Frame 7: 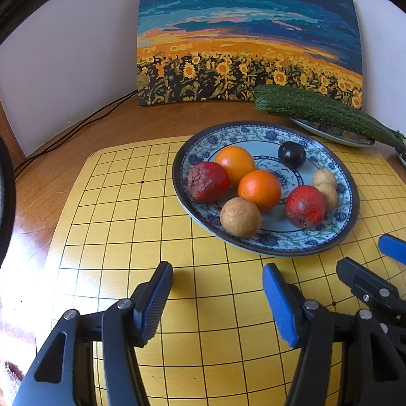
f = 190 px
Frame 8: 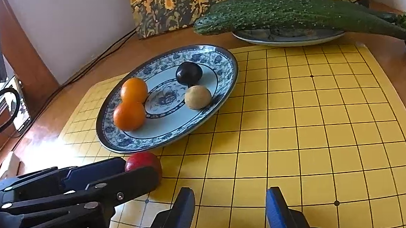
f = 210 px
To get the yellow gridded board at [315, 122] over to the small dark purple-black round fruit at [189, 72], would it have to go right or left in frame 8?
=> Left
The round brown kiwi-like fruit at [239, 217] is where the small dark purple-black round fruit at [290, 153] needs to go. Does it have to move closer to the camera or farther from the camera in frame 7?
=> Closer
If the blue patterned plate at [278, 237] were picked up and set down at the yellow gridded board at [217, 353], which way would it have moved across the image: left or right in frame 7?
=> Left
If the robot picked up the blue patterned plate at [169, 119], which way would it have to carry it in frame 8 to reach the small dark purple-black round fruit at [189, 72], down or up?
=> Up
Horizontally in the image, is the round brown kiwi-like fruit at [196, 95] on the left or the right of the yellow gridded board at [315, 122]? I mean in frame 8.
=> Left
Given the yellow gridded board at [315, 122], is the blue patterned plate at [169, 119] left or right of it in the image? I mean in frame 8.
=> Left
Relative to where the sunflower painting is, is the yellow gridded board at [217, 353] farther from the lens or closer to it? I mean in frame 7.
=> Closer
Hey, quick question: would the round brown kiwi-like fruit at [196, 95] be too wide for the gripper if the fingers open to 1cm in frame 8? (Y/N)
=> Y
